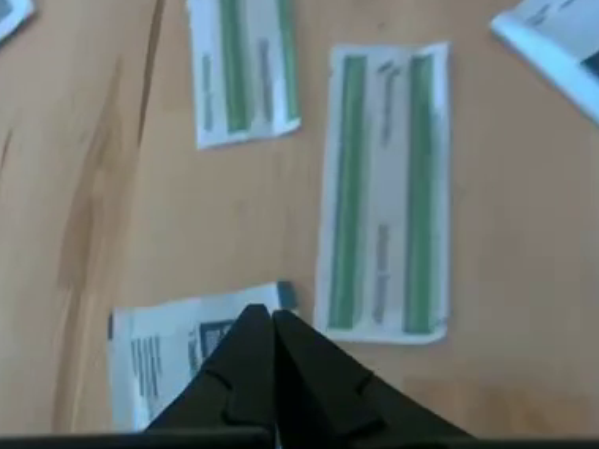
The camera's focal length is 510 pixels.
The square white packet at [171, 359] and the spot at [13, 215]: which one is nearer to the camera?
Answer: The square white packet at [171, 359].
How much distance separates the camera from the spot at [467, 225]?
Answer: 14.6 cm.
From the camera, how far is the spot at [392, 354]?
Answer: 13.9 cm.
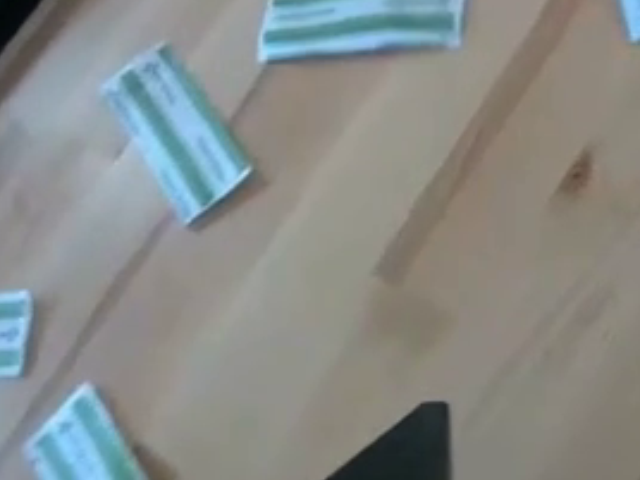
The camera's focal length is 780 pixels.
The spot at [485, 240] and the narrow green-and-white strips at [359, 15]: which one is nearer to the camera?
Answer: The spot at [485, 240].
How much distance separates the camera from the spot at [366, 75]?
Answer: 31.9 cm.
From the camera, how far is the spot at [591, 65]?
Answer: 27.8 cm.
